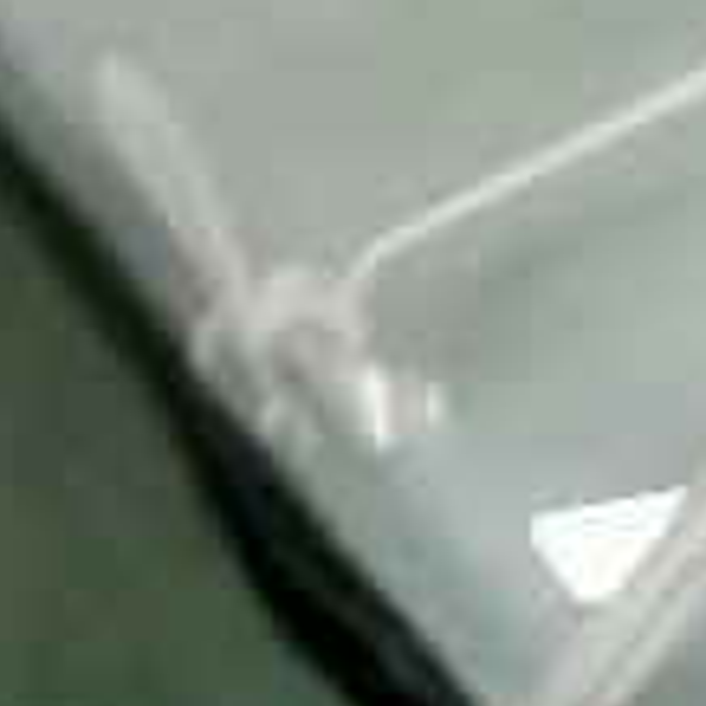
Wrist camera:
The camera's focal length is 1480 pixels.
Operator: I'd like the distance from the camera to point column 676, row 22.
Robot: The depth is 4.2 inches.
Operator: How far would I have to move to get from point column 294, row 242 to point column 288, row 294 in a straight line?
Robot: Roughly 0.3 inches.
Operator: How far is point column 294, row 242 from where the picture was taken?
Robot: Roughly 5.9 inches from the viewpoint.
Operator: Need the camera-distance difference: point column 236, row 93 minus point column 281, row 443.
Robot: That's about -1.3 inches.
